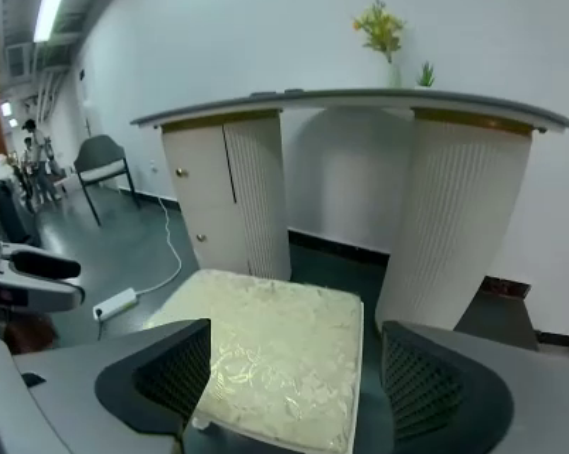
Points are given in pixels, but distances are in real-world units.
straight-line distance the spot at pixel x=415, y=215 to the spot at pixel x=477, y=115 - 10.2 in
the spot at pixel x=415, y=215 z distance from camera - 18.0 in
the spot at pixel x=479, y=112 distance to camera - 8.9 in
